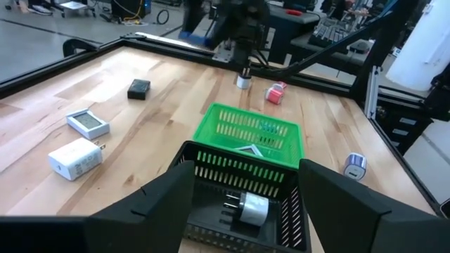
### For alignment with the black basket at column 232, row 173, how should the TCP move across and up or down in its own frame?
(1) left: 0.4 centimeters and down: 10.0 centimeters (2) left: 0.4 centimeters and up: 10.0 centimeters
(1)

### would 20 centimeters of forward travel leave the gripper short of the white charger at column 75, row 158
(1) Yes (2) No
(2)

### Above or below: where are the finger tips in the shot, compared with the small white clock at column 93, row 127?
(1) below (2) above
(1)

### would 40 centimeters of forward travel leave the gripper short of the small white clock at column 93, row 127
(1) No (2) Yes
(1)

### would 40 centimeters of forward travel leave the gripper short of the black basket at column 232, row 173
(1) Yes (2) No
(2)

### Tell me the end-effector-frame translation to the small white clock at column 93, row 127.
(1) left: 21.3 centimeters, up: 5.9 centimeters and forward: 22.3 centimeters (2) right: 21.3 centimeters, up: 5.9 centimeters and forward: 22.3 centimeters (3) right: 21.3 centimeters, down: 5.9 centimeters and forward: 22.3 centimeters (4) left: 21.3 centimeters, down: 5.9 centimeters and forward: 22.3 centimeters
(4)

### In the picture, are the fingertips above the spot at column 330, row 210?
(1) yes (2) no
(1)

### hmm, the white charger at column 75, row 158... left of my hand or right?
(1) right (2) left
(2)

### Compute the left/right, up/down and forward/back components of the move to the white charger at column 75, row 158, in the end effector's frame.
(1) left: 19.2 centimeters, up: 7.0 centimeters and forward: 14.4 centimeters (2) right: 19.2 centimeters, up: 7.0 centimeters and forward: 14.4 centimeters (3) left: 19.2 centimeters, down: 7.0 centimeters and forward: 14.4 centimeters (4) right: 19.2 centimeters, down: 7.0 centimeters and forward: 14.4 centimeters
(3)

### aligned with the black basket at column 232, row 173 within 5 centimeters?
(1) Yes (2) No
(2)

